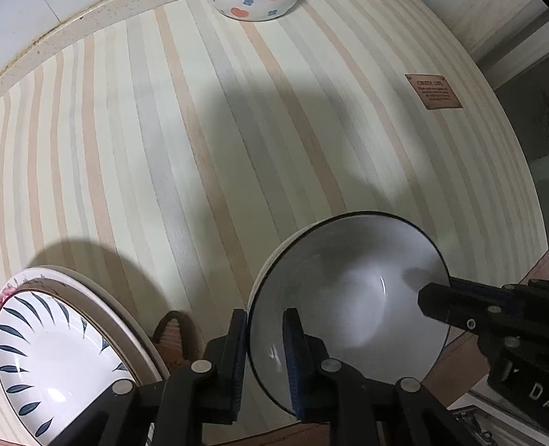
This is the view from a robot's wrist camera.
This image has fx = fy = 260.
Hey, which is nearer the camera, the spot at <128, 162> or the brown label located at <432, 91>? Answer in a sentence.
Checking the spot at <128, 162> against the brown label located at <432, 91>, the one with less depth is the spot at <128, 162>.
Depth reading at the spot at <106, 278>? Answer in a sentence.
Looking through the camera, the spot at <106, 278> is about 6.4 inches away.
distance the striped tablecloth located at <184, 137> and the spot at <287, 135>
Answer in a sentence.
The Euclidean distance from the striped tablecloth located at <184, 137> to the spot at <287, 135> measures 3.1 inches.
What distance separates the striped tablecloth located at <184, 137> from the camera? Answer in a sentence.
The distance from the camera to the striped tablecloth located at <184, 137> comes out to 7.2 inches.
